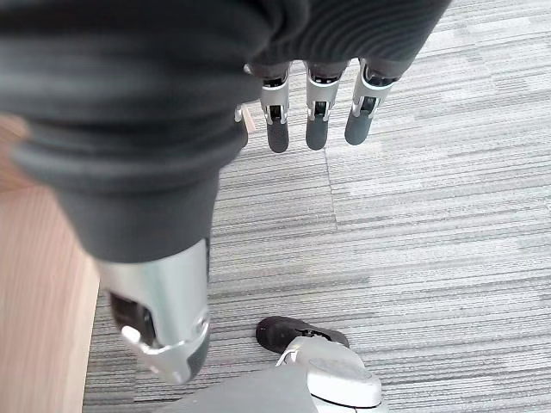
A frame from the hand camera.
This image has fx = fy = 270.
From the viewpoint, pixel (507, 58) is farther than pixel (520, 170) by approximately 8.7 centimetres.
Taking depth into account, pixel (161, 397) and pixel (504, 252) are 69.1 centimetres apart.
Taking depth into account, pixel (507, 58) and pixel (36, 28) are 92.3 centimetres apart.
